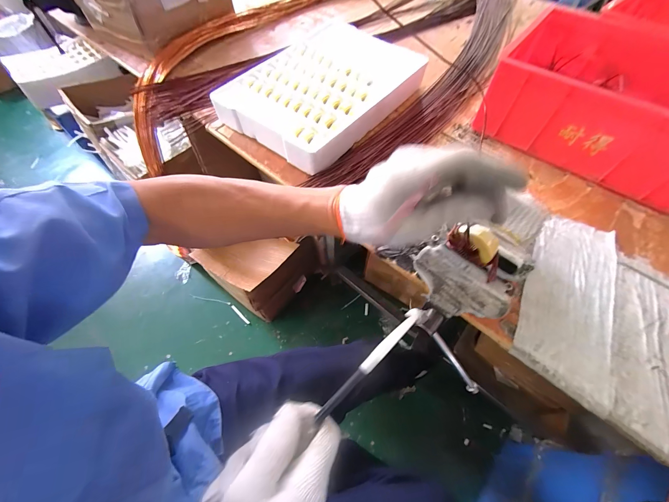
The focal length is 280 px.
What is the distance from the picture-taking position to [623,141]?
0.470 meters

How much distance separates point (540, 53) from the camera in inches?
23.86

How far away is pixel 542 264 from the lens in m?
0.452

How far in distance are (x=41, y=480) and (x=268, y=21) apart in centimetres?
111.7

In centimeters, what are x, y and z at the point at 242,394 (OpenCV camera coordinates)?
(-16.8, 26.0, 51.3)

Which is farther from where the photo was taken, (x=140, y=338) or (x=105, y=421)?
(x=140, y=338)

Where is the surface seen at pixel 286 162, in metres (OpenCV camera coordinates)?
(-0.099, -0.184, 0.585)

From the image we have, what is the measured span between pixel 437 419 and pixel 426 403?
5.8 cm

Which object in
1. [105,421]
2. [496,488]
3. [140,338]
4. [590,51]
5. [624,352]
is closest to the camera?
[105,421]

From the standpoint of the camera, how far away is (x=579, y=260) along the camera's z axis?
45.4 cm

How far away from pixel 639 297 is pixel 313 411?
508 mm

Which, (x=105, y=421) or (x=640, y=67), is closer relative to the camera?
(x=105, y=421)

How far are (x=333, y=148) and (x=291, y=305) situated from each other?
0.812m

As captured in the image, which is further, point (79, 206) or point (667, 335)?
point (667, 335)

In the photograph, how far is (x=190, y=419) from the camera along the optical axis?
1.369 ft

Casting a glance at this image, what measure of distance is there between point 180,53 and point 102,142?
0.522 metres

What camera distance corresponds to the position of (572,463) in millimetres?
630

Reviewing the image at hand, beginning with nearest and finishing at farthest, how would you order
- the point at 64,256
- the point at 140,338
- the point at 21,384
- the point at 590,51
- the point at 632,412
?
the point at 21,384 < the point at 64,256 < the point at 632,412 < the point at 590,51 < the point at 140,338

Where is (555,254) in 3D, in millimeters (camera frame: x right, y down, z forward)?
(360, 6, 459)

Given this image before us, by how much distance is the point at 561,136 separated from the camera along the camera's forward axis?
52.4 cm

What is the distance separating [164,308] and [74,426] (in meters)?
1.113

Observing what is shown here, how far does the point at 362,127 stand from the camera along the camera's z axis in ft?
1.894

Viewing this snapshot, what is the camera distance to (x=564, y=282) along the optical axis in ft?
1.431
